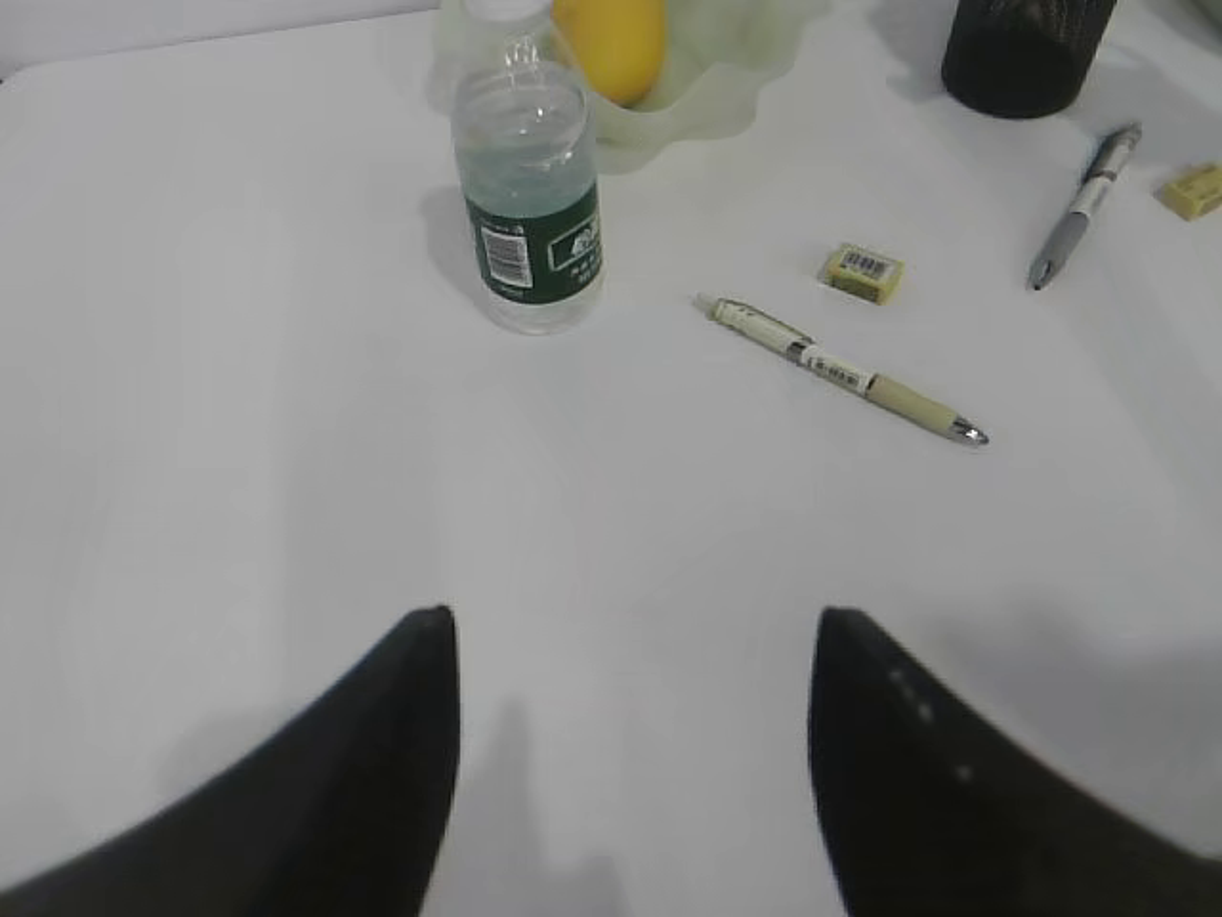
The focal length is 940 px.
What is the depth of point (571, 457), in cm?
41.3
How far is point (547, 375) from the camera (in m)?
0.44
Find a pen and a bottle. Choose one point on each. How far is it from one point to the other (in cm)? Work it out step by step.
Pen: at (732, 314), depth ≈ 45.2 cm
Bottle: at (520, 119), depth ≈ 36.5 cm
Gap in the image plane ≈ 11.4 cm
Depth gap = 45.2 - 36.5 = 8.7 cm
Distance = sqrt(gap in the image plane^2 + depth gap^2) = sqrt(11.4^2 + 8.7^2) = 14.3 cm
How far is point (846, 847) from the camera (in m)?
0.10
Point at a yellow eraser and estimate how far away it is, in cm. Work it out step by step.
Position in the image: (854, 268)
Edge pixels: (829, 259), (896, 286)
Span in pixels = sqrt((896 - 829)^2 + (286 - 259)^2) = 72 px
Actual span ≈ 3.5 cm
Depth = focal length * actual span / span in pixels = 940 * 3.5 / 72 = 45.7 cm
